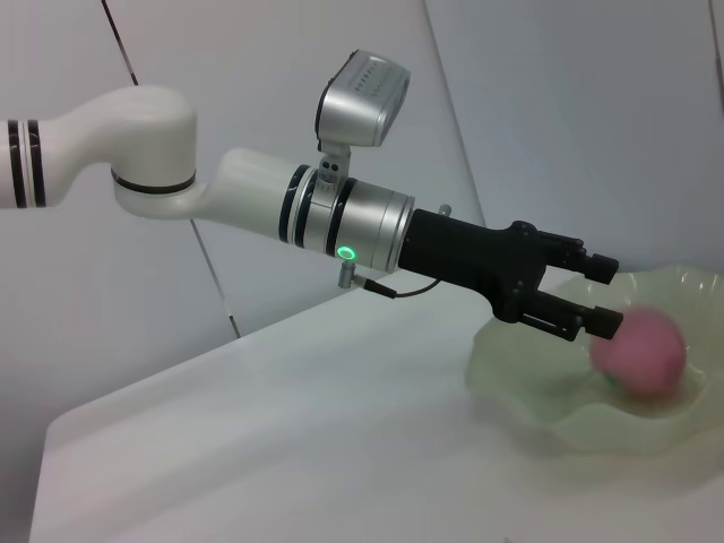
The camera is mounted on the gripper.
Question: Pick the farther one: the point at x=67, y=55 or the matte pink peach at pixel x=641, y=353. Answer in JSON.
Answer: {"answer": "point at x=67, y=55"}

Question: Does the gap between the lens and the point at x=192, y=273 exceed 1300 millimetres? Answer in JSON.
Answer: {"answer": false}

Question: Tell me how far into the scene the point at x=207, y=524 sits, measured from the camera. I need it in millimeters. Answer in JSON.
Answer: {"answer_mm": 512}

